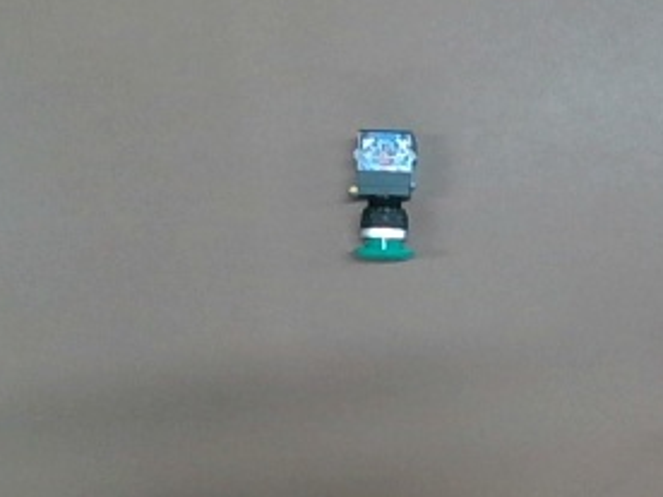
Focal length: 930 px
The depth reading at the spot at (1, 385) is sixty-four centimetres.
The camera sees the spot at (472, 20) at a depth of fifty-eight centimetres.
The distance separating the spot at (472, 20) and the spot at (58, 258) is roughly thirty centimetres.
